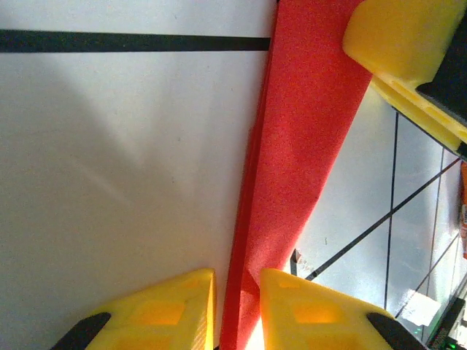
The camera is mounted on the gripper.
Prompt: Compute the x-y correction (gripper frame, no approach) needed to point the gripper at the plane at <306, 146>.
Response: right by 2.5 centimetres, up by 3.6 centimetres

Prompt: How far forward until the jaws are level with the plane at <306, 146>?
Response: 2.9 centimetres

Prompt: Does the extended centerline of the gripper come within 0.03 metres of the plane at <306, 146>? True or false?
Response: false

